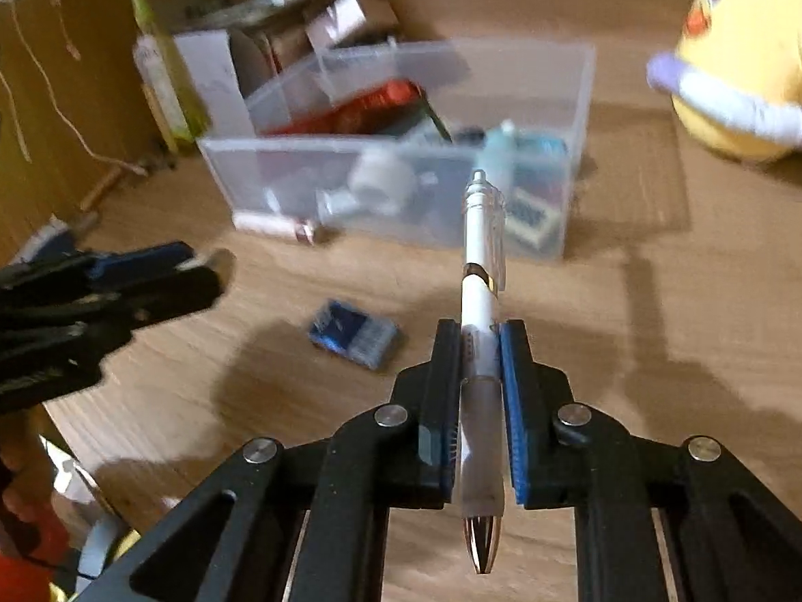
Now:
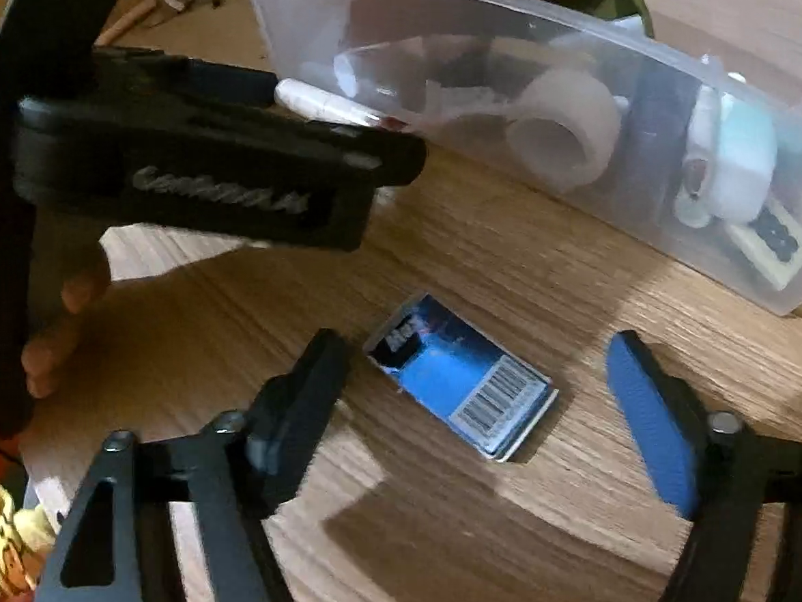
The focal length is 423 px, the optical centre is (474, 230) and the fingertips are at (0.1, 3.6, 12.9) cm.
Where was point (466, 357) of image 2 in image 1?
[355, 325]
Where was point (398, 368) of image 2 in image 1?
[323, 339]
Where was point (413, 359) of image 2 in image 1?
[330, 332]
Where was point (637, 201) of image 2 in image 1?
[436, 224]
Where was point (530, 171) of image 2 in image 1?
[382, 228]
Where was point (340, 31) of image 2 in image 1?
[260, 175]
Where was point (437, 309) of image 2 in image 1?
[339, 308]
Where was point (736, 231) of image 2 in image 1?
[505, 221]
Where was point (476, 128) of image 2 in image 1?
[348, 213]
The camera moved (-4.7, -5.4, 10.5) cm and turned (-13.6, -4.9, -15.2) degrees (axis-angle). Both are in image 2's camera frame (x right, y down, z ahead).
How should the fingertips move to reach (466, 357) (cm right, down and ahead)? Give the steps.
In image 1: (355, 325)
Lens distortion: small
Without the rotation = (355, 325) rotated by (13.6, 4.9, 15.2) degrees = (388, 195)
Shift in y = 195 - 357 = -162 px
Pixels from centre = 195 - 230 = -35 px
Depth = (focal length × move down - pixels from centre × move ahead) / shift = (423 × (-5.4) - (-35) × 10.5) / (-162) = (-2284.2 - (-367.5)) / (-162) = -1916.7 / (-162) = 11.8 cm
Right of the camera = (x - centre x) × depth / focal length = (466 - 474) × 11.8 / 423 = -0.2 cm
Down from the camera = (y - centre y) × depth / focal length = (357 - 230) × 11.8 / 423 = 3.5 cm
Offset = (right, down, depth) - fingertips = (-0.2, 3.5, 11.8) - (0.1, 3.6, 12.9) = (-0.3, -0.1, -1.1) cm
Between the fingers? yes
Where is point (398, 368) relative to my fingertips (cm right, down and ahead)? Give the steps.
In image 1: (323, 339)
Lens distortion: small
Without the rotation = (323, 339) rotated by (13.6, 4.9, 15.2) degrees = (356, 200)
Shift in y = 200 - 368 = -168 px
Pixels from centre = 200 - 230 = -30 px
Depth = (focal length × move down - pixels from centre × move ahead) / shift = (423 × (-5.4) - (-30) × 10.5) / (-168) = (-2284.2 - (-315)) / (-168) = -1969.2 / (-168) = 11.7 cm
Right of the camera ≈ -2.2 cm
Down from the camera ≈ 4.0 cm
Offset = (right, down, depth) - fingertips = (-2.2, 4.0, 11.7) - (0.1, 3.6, 12.9) = (-2.3, 0.4, -1.2) cm
Between the fingers? maybe
